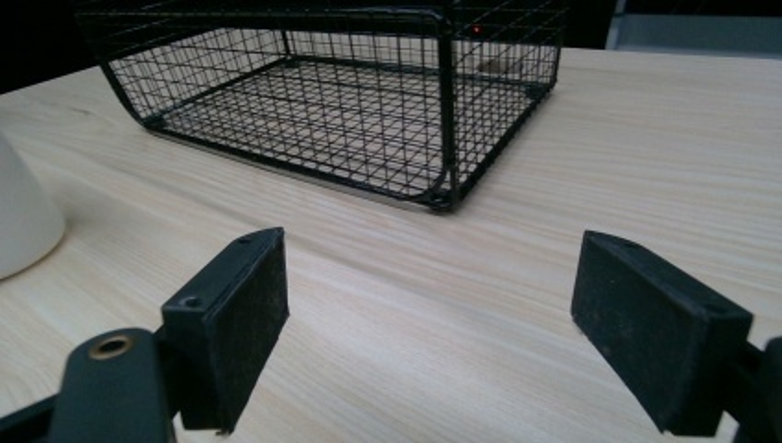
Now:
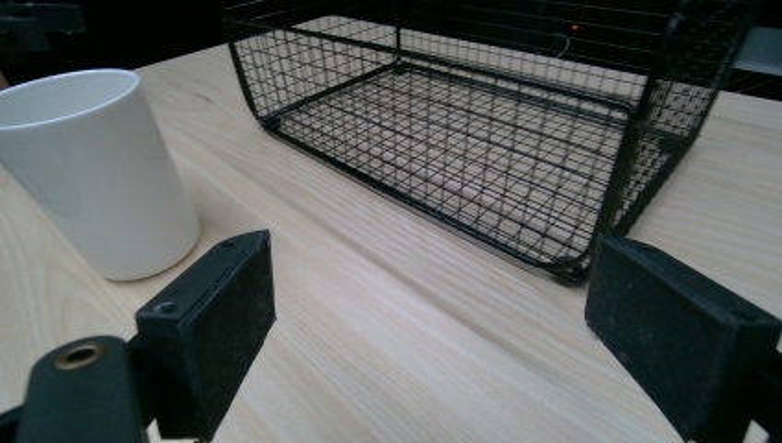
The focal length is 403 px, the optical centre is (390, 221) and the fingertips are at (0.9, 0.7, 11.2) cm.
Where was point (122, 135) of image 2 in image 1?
out of view
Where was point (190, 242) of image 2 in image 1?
[53, 240]
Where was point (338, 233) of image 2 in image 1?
[220, 207]
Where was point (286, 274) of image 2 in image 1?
[163, 250]
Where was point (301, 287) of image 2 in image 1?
[177, 259]
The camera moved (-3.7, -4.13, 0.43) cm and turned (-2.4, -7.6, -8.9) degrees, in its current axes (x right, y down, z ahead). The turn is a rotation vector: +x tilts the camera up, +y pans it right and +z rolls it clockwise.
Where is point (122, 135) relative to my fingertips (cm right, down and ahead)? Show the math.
Match in image 1: out of view, so can't triangulate
Estimated depth ≈ 19.1 cm
Right of the camera = (x - centre x) · depth / focal length = (122 - 390) · 19.1 / 403 = -12.7 cm
Down from the camera = (y - centre y) · depth / focal length = (135 - 221) · 19.1 / 403 = -4.1 cm
From the fingertips = (right, down, depth) - fingertips = (-12.7, -4.1, 19.1) - (0.9, 0.7, 11.2) = (-13.6, -4.8, 7.9) cm
If I closed now, would that point be between the fingertips? no
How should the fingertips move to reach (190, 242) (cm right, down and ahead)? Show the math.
Match in image 1: (53, 240)
Lens distortion: small
Corrected for the turn = (53, 240) rotated by (2.4, 7.6, 8.9) degrees = (137, 178)
Shift in y = 178 - 242 = -64 px
Pixels from centre = 178 - 221 = -43 px
Depth = (focal length · move down - pixels from centre · move ahead) / shift = (403 · (-4.13) - (-43) · 0.43) / (-64) = (-1664.39 - (-18.49)) / (-64) = -1645.9 / (-64) = 25.7 cm
Right of the camera = (x - centre x) · depth / focal length = (190 - 390) · 25.7 / 403 = -12.8 cm
Down from the camera = (y - centre y) · depth / focal length = (242 - 221) · 25.7 / 403 = 1.3 cm
From the fingertips = (right, down, depth) - fingertips = (-12.8, 1.3, 25.7) - (0.9, 0.7, 11.2) = (-13.7, 0.6, 14.5) cm
If I closed now, would that point be between the fingertips? no
